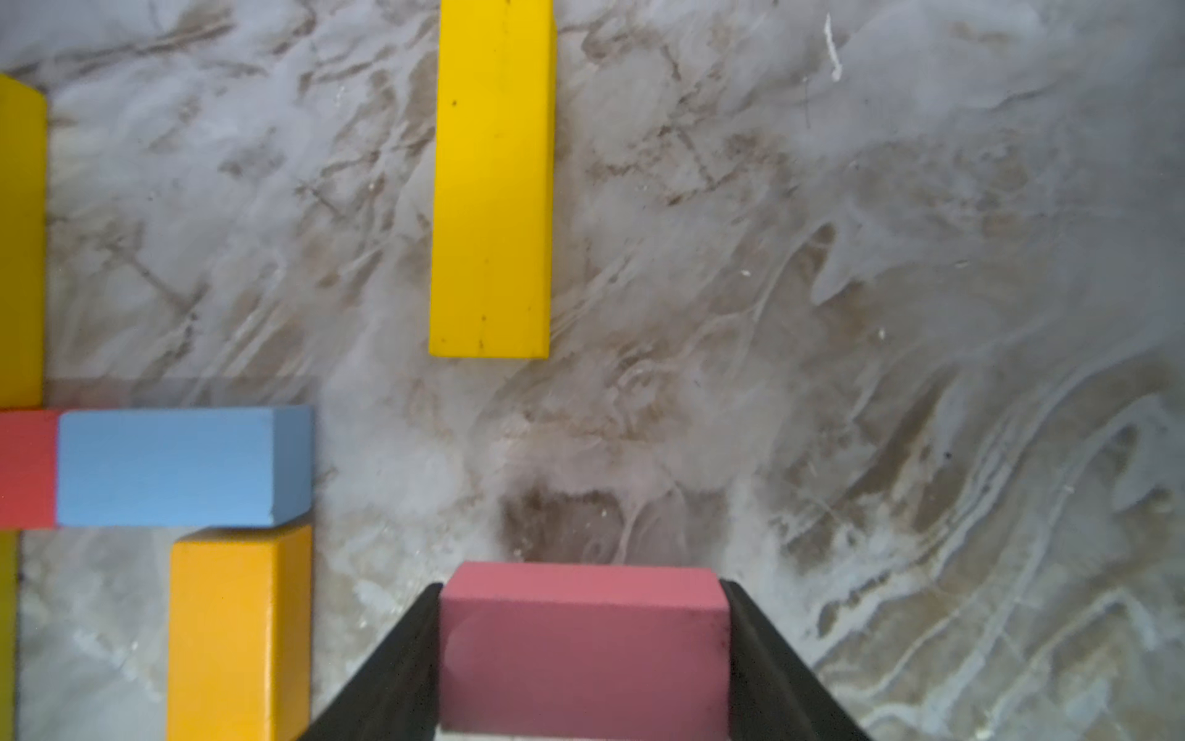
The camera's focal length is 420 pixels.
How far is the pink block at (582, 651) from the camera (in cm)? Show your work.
Real span ≈ 5.7 cm
Opposite edges: (441, 648), (729, 656)
Span in pixels = sqrt((729 - 441)^2 + (656 - 648)^2) = 288 px
Distance = focal length * real span / span in pixels = 420 * 5.7 / 288 = 8.3 cm
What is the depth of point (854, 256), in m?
0.116
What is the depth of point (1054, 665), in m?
0.111
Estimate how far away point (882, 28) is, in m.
0.117
